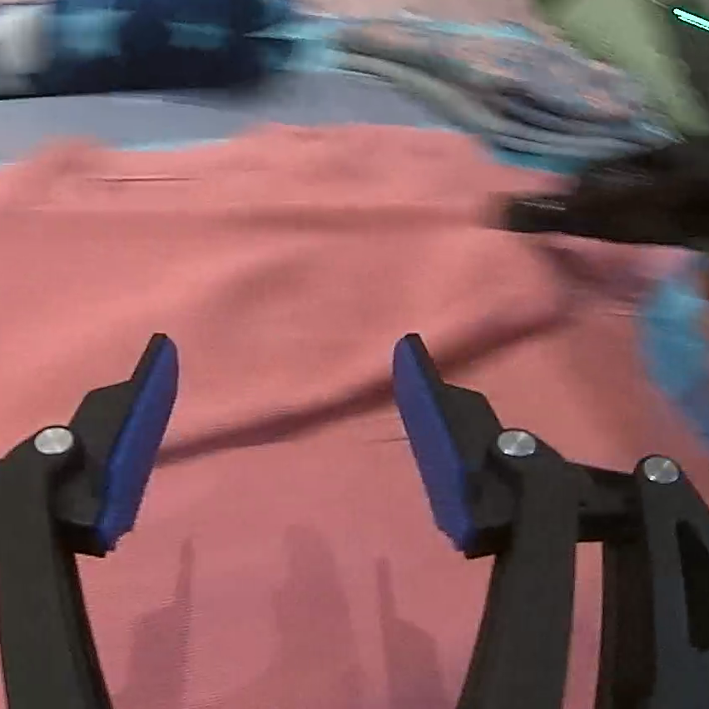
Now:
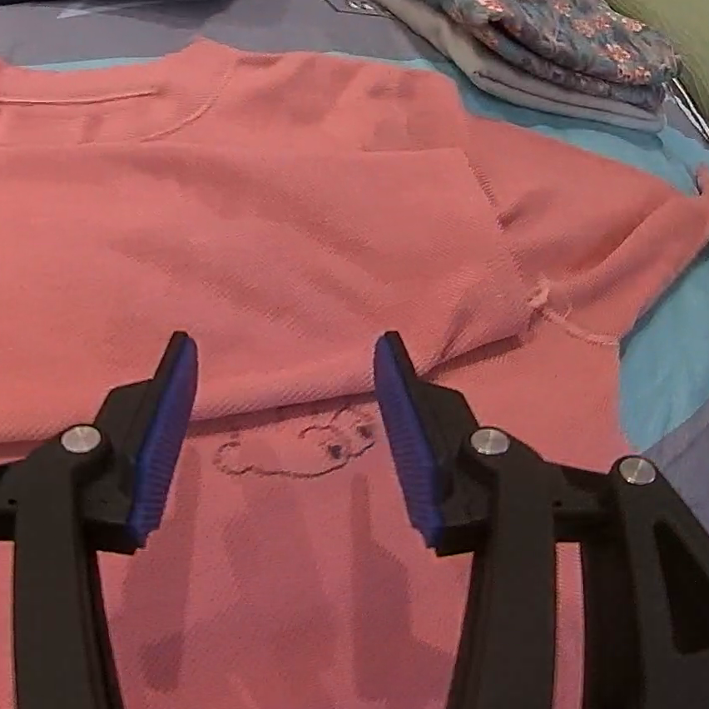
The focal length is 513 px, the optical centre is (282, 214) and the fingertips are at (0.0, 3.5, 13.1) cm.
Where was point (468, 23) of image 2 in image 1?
[483, 91]
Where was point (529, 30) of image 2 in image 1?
[541, 92]
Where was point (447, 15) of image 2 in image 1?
[461, 85]
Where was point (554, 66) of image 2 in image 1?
[558, 117]
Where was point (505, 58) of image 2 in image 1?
[514, 116]
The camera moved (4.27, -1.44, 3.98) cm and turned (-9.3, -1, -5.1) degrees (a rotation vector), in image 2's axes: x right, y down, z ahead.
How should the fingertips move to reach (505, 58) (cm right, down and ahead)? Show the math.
In image 1: (514, 116)
Lens distortion: large, but it mostly cancels out here
With the camera's turn undone = (514, 116) rotated by (9.3, 1, 5.1) degrees = (547, 48)
Disparity in x = 547 - 505 = 42 px
Pixels from centre = 547 - 282 = 265 px
Depth = (focal length × move right - pixels from centre × move ahead) / disparity = (513 × 4.27 - 265 × 3.98) / 42 = (2190.51 - 1054.7) / 42 = 1135.81 / 42 = 27.0 cm
Right of the camera ≈ 13.1 cm
Down from the camera ≈ -9.1 cm
From the fingertips = (right, down, depth) - fingertips = (13.1, -9.1, 27.0) - (0.0, 3.5, 13.1) = (13.1, -12.6, 13.9) cm
Would closing now pinch that exact spot? no
